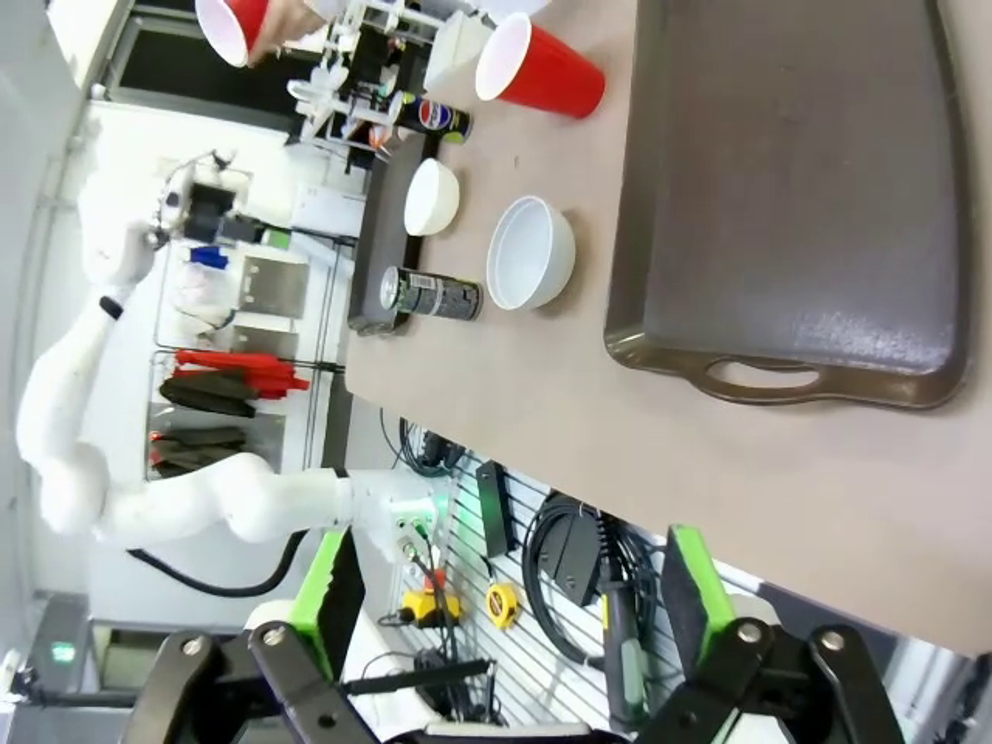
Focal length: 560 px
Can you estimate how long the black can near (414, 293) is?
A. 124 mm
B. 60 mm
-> A.
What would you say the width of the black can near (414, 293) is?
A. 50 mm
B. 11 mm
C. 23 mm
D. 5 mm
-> A.
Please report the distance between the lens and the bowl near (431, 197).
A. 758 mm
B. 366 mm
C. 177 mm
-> A.
